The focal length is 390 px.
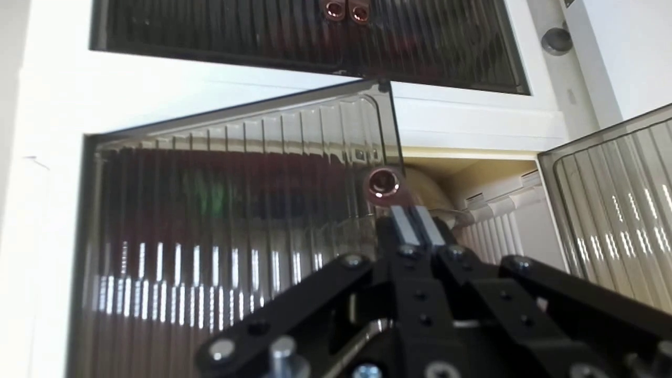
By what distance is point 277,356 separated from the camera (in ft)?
0.28

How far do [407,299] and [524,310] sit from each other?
1.11 inches

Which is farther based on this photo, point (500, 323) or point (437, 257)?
point (437, 257)

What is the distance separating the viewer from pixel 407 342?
82 millimetres

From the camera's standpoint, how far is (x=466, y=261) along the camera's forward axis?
0.407 feet

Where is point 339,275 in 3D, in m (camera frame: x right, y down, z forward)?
(0.001, 0.025, 0.114)

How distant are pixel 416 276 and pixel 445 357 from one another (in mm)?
39

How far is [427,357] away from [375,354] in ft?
0.05

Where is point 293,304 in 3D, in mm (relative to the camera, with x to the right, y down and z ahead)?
(-11, 30, 100)

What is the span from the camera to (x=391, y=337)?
94 mm

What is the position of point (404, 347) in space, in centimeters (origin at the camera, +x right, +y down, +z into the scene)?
(1.4, 3.3, 8.0)

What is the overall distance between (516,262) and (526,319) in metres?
0.04

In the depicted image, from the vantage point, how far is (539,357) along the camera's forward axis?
7.6 cm

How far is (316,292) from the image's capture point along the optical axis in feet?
0.35

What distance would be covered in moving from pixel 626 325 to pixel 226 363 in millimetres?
97

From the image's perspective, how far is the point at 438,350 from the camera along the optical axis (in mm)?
77

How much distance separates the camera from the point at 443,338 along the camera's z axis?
8.2 centimetres

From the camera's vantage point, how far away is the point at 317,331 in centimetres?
10.0

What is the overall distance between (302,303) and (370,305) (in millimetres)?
31
